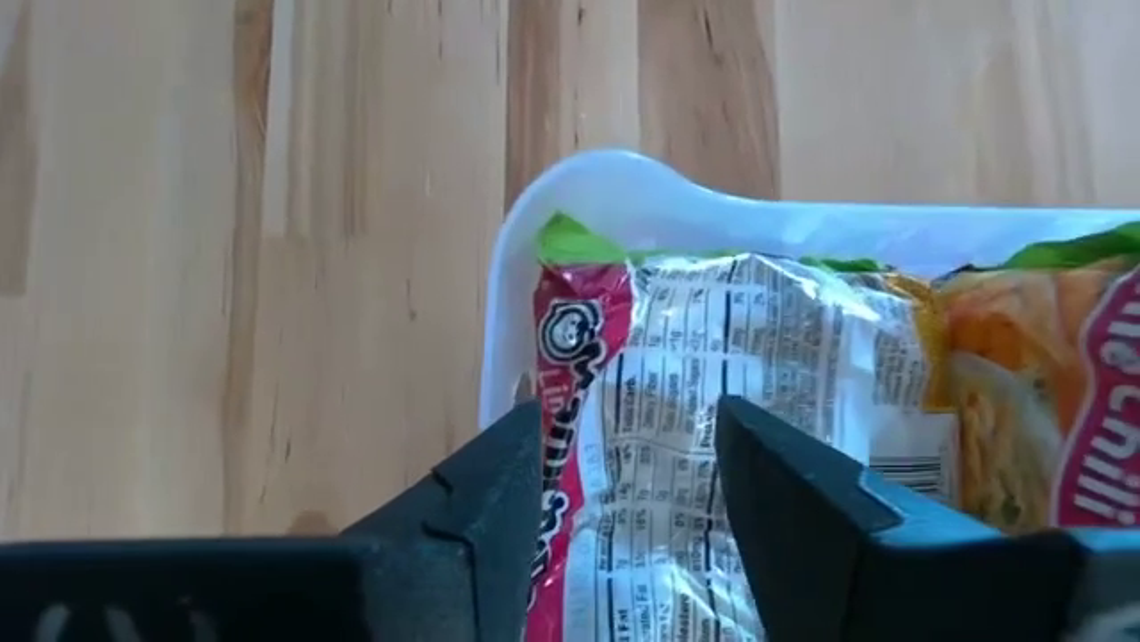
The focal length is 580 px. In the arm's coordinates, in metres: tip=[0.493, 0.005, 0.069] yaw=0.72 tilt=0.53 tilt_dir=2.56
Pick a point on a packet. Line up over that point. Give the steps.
Packet: at (670, 330)
Going straight down, the gripper lands at: (642, 417)
Offset right in the picture ≈ 0.007 m
Offset up in the picture ≈ 0.020 m
Picture right, in the arm's axes = (cos(yaw), sin(yaw)) = (cos(0.72), sin(0.72)) = (0.752, 0.659)
Picture up, in the arm's axes = (-sin(yaw), cos(yaw)) = (-0.659, 0.752)
Move = offset right × picture right + offset up × picture up = 0.007 × (0.752, 0.659) + 0.020 × (-0.659, 0.752) = (-0.008, 0.020) m
Target = tip + move = (0.493, 0.005) + (-0.008, 0.020) = (0.485, 0.025) m
Distance to move = √((-0.008)² + 0.020²) = 0.022 m
Lined up before the move (within 0.02 m)? 0.022 ≥ 0.02, so no
